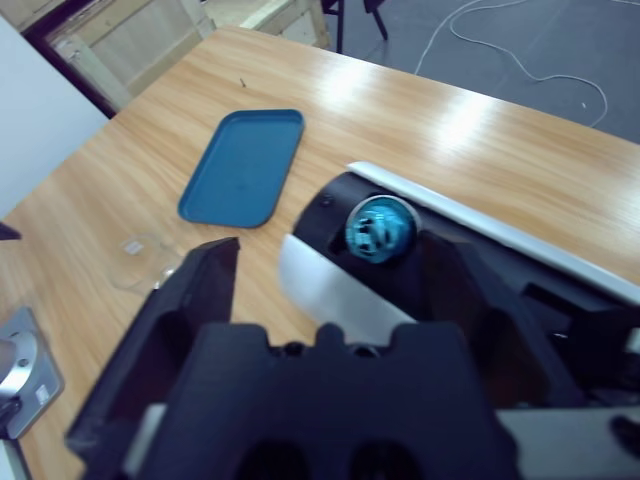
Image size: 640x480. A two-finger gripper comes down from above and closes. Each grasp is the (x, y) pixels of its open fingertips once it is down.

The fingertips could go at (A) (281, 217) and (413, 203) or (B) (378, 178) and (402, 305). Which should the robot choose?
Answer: B

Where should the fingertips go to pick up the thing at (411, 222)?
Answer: [[313, 243], [462, 226]]

